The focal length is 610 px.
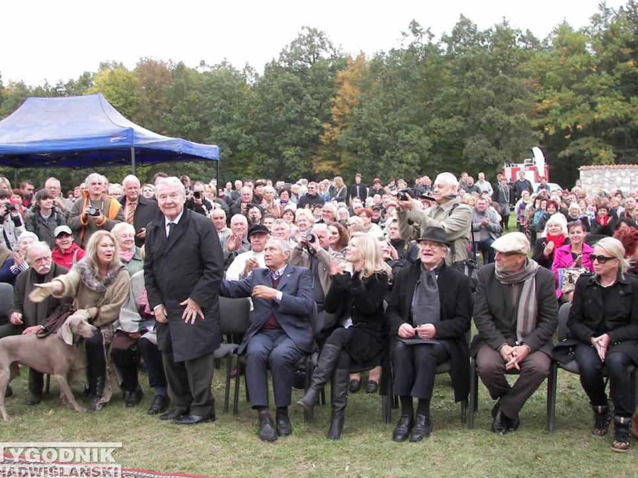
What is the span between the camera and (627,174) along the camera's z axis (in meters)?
21.3

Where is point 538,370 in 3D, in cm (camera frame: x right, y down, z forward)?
(151, 91, 419)

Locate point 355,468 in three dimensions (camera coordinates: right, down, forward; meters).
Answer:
(0.22, 1.41, 3.77)

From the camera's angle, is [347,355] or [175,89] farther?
[175,89]

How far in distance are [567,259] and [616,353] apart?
1.97 m

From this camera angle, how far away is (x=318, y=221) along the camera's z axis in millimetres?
7827

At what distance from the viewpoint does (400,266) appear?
599 centimetres

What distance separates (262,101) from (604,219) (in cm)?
3080

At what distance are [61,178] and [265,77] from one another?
548 inches

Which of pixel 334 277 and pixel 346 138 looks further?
pixel 346 138

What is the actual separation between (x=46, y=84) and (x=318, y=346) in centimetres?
4780

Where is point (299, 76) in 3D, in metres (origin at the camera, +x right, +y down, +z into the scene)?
(-1.20, -10.16, 38.13)

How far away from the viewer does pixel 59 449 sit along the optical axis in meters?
4.18

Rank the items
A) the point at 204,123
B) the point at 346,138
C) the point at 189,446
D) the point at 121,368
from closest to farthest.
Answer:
the point at 189,446
the point at 121,368
the point at 346,138
the point at 204,123

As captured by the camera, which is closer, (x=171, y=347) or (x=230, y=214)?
(x=171, y=347)

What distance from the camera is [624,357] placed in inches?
162

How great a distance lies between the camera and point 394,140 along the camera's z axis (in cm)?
3453

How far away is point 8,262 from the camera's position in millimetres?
6078

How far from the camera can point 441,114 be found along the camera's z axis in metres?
37.4

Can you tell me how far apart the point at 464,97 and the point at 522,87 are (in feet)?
11.0

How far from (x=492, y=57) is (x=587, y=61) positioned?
18.9 ft

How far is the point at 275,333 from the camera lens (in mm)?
4793

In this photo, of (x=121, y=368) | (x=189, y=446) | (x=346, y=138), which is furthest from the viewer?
(x=346, y=138)
